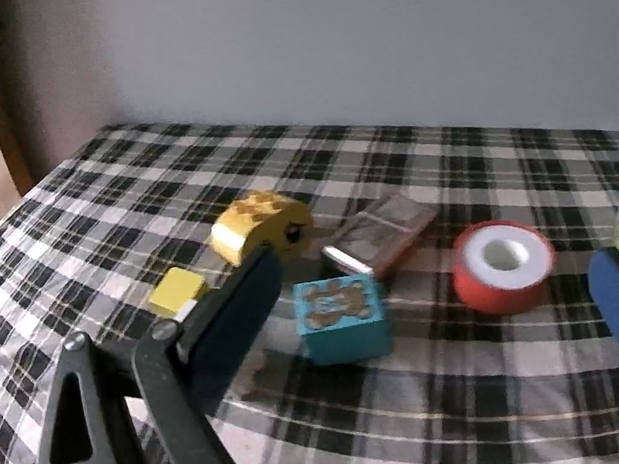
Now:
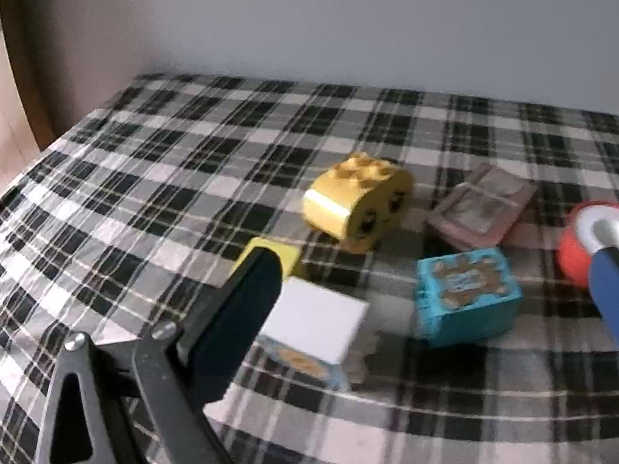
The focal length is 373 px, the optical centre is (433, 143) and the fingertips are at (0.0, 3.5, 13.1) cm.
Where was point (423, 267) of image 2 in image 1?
[297, 290]
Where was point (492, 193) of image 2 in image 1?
[387, 220]
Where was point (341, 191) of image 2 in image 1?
[240, 225]
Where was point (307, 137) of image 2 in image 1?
[238, 178]
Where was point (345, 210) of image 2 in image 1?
[240, 242]
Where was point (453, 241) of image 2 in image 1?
[342, 268]
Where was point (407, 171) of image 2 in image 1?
[306, 204]
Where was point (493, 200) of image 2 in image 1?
[385, 227]
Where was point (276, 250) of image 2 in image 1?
[184, 279]
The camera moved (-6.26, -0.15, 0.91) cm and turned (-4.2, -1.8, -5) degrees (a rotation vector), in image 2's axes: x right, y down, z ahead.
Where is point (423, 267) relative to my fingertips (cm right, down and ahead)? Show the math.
In image 1: (297, 290)
Lens distortion: too large to triangulate
Estimated depth ≈ 16.1 cm
Right of the camera ≈ -0.4 cm
Down from the camera ≈ 5.6 cm
From the fingertips = (right, down, depth) − fingertips = (-0.4, 5.6, 16.1) − (0.0, 3.5, 13.1) = (-0.4, 2.1, 3.0) cm
Between the fingers? no
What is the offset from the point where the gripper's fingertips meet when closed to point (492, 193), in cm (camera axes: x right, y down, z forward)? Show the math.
In image 1: (387, 220)
Lens distortion: small
Corrected for the turn = (387, 220) rotated by (4.2, 1.8, 5) degrees = (394, 188)
Parallax in x = 394 − 492 = -98 px
Pixels from centre = 394 − 433 = -39 px
Depth = (focal length × move right − pixels from centre × move ahead) ÷ parallax = (373 × (-6.26) − (-39) × 0.91) ÷ (-98) = (-2334.98 − (-35.49)) ÷ (-98) = -2299.49 ÷ (-98) = 23.5 cm
Right of the camera = (x − centre x) × depth ÷ focal length = (492 − 433) × 23.5 ÷ 373 = 3.7 cm
Down from the camera = (y − centre y) × depth ÷ focal length = (193 − 143) × 23.5 ÷ 373 = 3.2 cm
From the fingertips = (right, down, depth) − fingertips = (3.7, 3.2, 23.5) − (0.0, 3.5, 13.1) = (3.7, -0.3, 10.4) cm
Between the fingers? no
